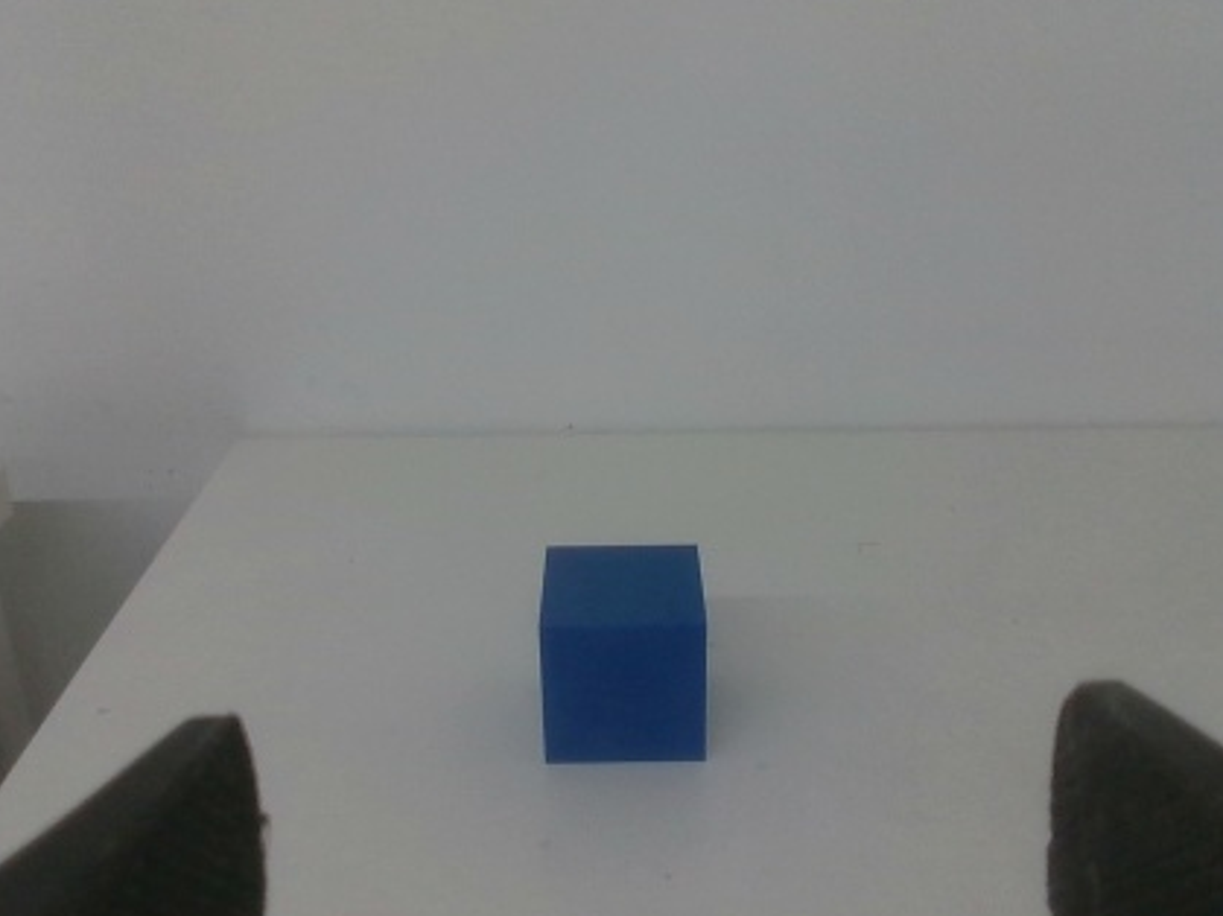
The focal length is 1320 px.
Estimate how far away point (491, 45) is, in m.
0.58
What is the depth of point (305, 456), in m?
0.65
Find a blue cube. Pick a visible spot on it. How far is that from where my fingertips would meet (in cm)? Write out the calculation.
Where the fingertips would meet: pixel (668, 801), depth ~ 11.9 cm
Blue cube: pixel (620, 590), depth ~ 41.8 cm
Ahead = object depth - fingertip depth = 41.8 - 11.9 = 29.9 cm
Right of the fingertips ~ -0.5 cm
Down from the fingertips ~ 1.1 cm
Total distance = sqrt(ahead**2 + right**2 + down**2) = sqrt(29.9**2 + (-0.5)**2 + 1.1**2) = 29.9 cm
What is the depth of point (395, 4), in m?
0.57
